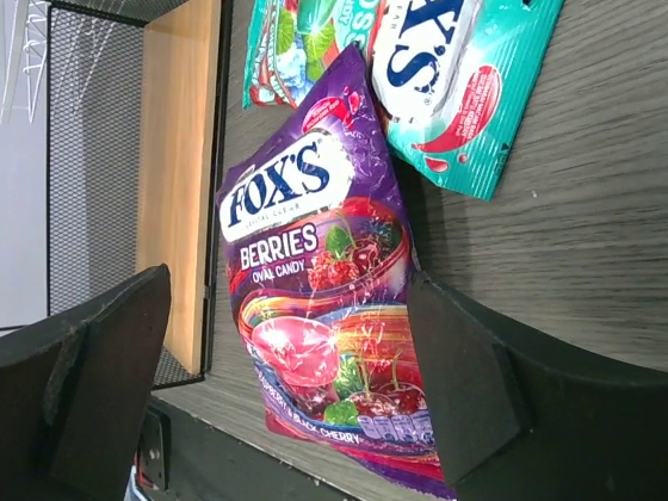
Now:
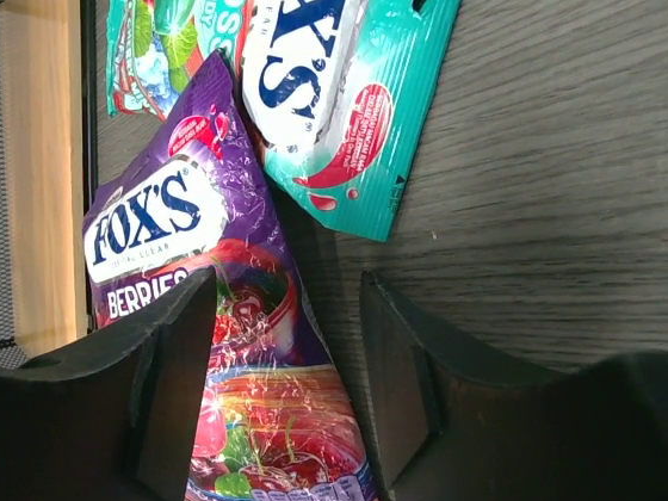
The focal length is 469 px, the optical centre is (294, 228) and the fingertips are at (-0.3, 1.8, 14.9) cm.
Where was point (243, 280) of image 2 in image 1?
[363, 230]
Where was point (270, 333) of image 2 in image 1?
[384, 276]
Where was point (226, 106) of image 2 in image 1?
[358, 87]
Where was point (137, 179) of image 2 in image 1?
[272, 154]
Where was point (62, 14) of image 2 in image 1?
[203, 32]
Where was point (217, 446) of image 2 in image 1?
[329, 377]
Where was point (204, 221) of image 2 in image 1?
[332, 183]
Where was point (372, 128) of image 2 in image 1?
[483, 102]
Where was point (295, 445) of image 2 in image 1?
[399, 376]
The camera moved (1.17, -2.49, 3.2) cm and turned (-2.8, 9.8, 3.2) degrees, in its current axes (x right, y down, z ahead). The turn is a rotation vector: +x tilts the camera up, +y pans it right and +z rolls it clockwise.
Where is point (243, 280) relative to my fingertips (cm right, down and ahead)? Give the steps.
Same point in image 1: (363, 230)
Lens distortion: small
Without the rotation = (363, 230) rotated by (2.8, -9.8, -3.2) degrees = (282, 206)
Shift in y = 206 − 280 = -74 px
Pixels from centre = 206 − 228 = -22 px
Depth = (focal length × move down − pixels from centre × move ahead) / shift = (469 × (-2.49) − (-22) × 3.2) / (-74) = (-1167.81 − (-70.4)) / (-74) = -1097.41 / (-74) = 14.8 cm
Right of the camera = (x − centre x) × depth / focal length = (243 − 294) × 14.8 / 469 = -1.6 cm
Down from the camera = (y − centre y) × depth / focal length = (280 − 228) × 14.8 / 469 = 1.6 cm
Offset = (right, down, depth) − fingertips = (-1.6, 1.6, 14.8) − (-0.3, 1.8, 14.9) = (-1.3, -0.2, -0.1) cm
Between the fingers? yes
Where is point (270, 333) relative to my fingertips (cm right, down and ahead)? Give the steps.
Same point in image 1: (384, 276)
Lens distortion: small
Without the rotation = (384, 276) rotated by (2.8, -9.8, -3.2) degrees = (304, 249)
Shift in y = 249 − 333 = -84 px
Pixels from centre = 249 − 228 = 21 px
Depth = (focal length × move down − pixels from centre × move ahead) / shift = (469 × (-2.49) − 21 × 3.2) / (-84) = (-1167.81 − 67.2) / (-84) = -1235.01 / (-84) = 14.7 cm
Right of the camera = (x − centre x) × depth / focal length = (270 − 294) × 14.7 / 469 = -0.8 cm
Down from the camera = (y − centre y) × depth / focal length = (333 − 228) × 14.7 / 469 = 3.3 cm
Offset = (right, down, depth) − fingertips = (-0.8, 3.3, 14.7) − (-0.3, 1.8, 14.9) = (-0.5, 1.5, -0.2) cm
Between the fingers? yes
